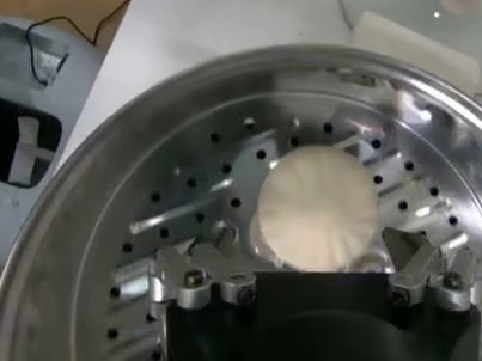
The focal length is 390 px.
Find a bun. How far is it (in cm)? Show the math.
Position in the image: (318, 210)
Edges: (257, 208), (376, 208)
Span in the image = 376 - 257 = 119 px
Real span ≈ 7.0 cm
Depth = focal length · real span / span in the image = 390 · 7.0 / 119 = 22.9 cm
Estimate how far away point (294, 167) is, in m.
0.232
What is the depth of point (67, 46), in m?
0.929
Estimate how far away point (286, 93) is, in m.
0.265
